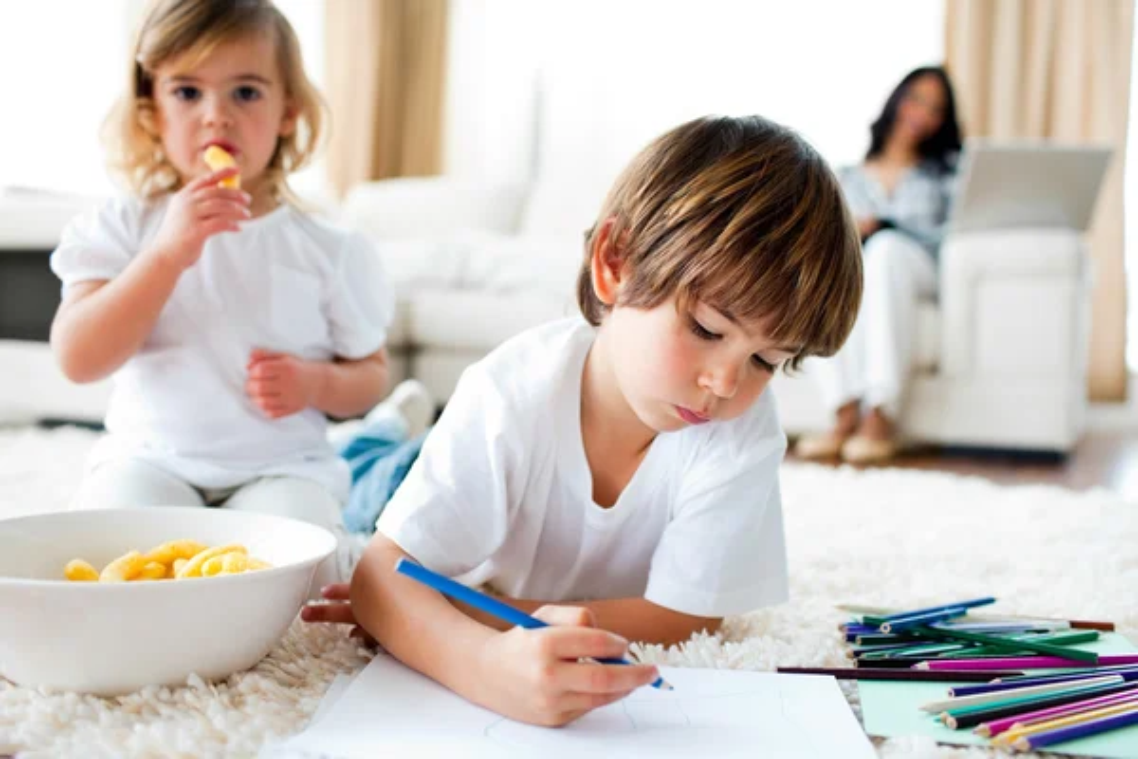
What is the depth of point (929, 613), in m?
0.947
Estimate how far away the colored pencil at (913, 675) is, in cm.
83.1
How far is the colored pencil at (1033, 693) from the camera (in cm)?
76.2
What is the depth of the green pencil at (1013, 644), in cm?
87.1
